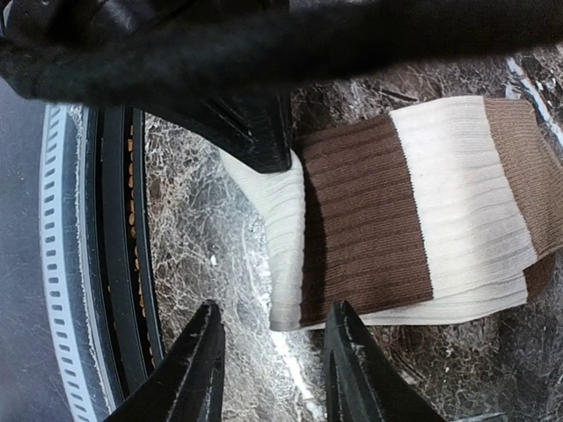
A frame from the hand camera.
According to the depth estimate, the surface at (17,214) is 8.5 inches from the camera.
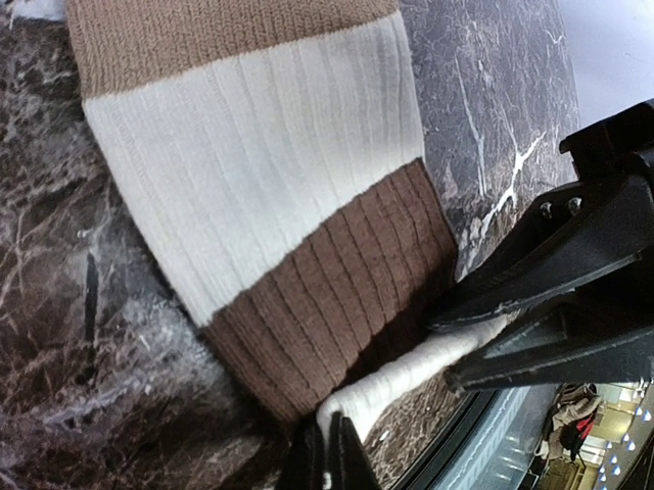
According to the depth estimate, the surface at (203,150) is 2.7 inches from the camera.
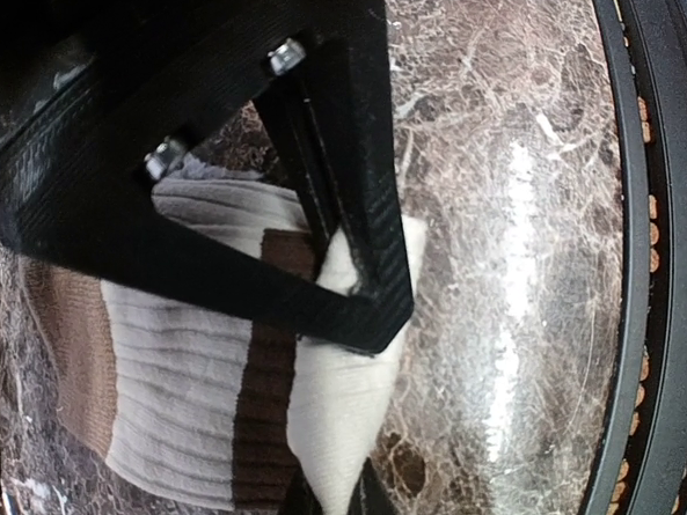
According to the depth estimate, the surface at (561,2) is 4.4 inches from the camera.
